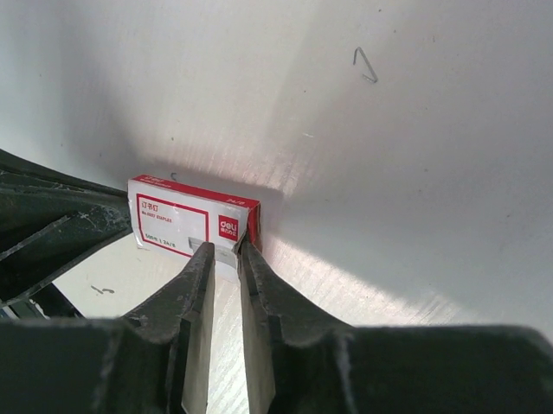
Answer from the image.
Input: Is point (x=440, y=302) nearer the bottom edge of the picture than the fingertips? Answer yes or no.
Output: Yes.
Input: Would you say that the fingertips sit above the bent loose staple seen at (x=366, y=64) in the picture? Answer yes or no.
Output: No.
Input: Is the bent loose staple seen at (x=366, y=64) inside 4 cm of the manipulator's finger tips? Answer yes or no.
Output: No
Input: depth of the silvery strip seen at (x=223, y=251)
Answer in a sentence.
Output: It's roughly 16.2 cm from the lens.
